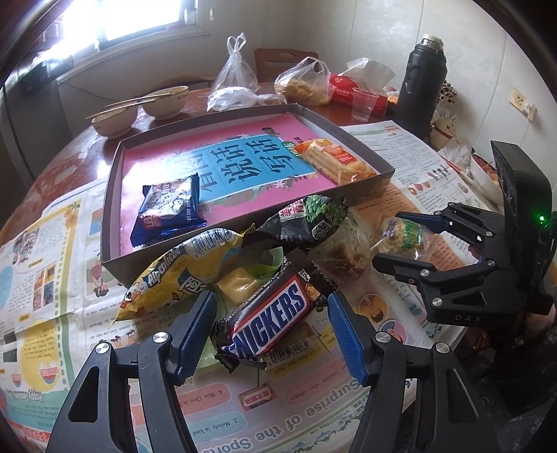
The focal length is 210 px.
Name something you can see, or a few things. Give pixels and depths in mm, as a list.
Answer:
- Snickers (272, 320): 102 mm

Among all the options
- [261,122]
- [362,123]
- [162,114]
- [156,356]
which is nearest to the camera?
[156,356]

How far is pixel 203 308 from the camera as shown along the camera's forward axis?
0.096 metres

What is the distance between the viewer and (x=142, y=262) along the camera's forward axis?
0.134 metres

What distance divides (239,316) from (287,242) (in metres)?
0.061

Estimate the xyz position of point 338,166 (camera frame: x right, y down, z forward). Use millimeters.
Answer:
(70, -79, 217)

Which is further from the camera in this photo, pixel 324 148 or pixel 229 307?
pixel 324 148

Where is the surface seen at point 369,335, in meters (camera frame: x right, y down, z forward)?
(0.039, 0.039, 0.076)

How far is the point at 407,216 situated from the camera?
0.190m

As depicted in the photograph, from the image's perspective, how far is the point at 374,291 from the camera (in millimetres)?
163

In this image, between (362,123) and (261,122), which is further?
(362,123)

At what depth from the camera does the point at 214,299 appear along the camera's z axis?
11.0 cm

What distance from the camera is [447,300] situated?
0.102 m

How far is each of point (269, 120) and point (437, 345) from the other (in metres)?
0.365

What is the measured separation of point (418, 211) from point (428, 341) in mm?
168

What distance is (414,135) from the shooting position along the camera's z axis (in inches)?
15.87

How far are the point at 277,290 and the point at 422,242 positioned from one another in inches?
5.49

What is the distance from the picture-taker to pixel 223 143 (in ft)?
0.898
